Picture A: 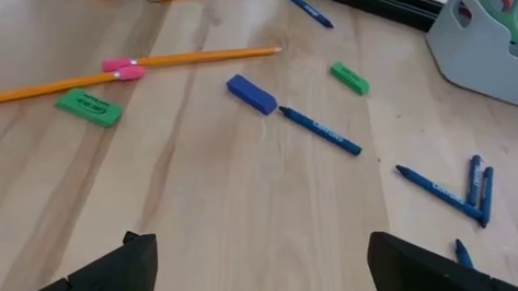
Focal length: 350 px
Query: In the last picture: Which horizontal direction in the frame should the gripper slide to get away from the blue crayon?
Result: left
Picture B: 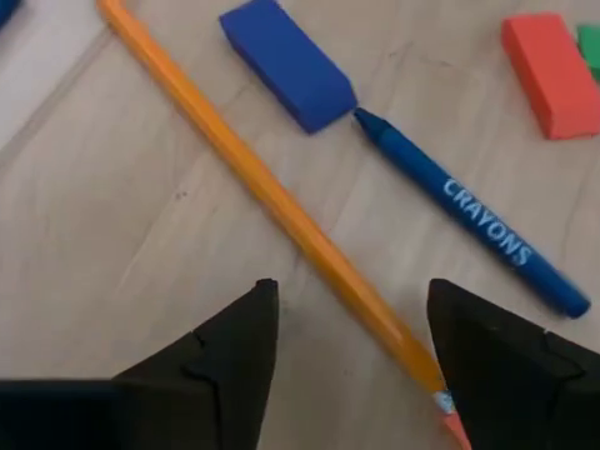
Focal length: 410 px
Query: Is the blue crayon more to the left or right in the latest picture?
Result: right
